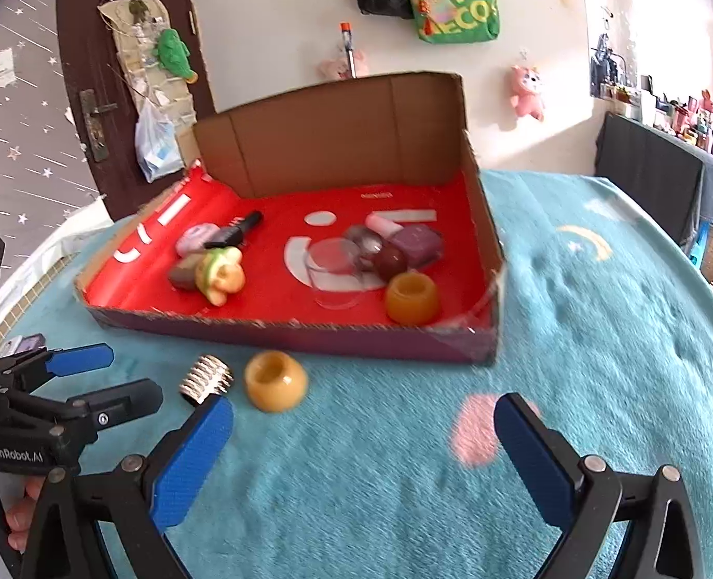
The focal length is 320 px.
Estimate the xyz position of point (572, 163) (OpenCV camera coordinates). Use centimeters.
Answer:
(101.8, -61.5, 117.5)

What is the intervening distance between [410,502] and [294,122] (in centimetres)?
39.0

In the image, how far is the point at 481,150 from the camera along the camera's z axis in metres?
1.253

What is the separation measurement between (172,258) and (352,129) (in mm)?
255

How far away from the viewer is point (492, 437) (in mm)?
136

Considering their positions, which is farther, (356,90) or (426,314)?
(356,90)

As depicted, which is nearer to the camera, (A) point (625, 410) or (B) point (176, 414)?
(A) point (625, 410)

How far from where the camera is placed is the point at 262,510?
12.3 cm

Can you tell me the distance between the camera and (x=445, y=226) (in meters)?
0.286

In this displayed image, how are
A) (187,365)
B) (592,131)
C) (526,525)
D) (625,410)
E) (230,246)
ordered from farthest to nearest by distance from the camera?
(592,131) → (230,246) → (187,365) → (625,410) → (526,525)

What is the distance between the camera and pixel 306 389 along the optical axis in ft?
0.584

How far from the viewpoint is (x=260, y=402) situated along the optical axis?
0.166m

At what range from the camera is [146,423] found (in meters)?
0.168

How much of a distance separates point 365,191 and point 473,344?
0.906ft

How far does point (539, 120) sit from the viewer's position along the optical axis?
107.3 centimetres

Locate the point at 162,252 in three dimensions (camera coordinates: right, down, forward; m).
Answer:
(-0.224, -0.045, 0.318)

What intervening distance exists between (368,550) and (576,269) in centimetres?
25.1
